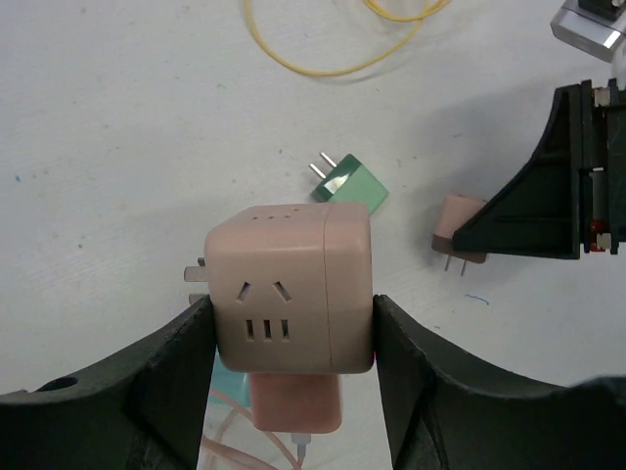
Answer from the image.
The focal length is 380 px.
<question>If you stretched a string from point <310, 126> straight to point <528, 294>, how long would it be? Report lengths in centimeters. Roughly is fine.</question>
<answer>24 cm</answer>
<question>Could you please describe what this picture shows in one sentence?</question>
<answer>A black gripper holds a pink cube-shaped power socket above a white surface with small plug adapters and cables, while another black gripper reaches a pink plug on the right.</answer>
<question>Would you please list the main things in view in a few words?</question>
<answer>Pink socket cube, pink and green plugs, cables, black grippers</answer>
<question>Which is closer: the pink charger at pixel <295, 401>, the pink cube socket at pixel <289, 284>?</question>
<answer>The pink cube socket</answer>
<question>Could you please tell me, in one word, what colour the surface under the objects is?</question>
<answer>White</answer>
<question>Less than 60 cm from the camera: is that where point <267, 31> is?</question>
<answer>Yes</answer>
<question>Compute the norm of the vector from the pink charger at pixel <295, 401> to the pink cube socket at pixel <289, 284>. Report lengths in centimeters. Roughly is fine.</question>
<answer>6 cm</answer>
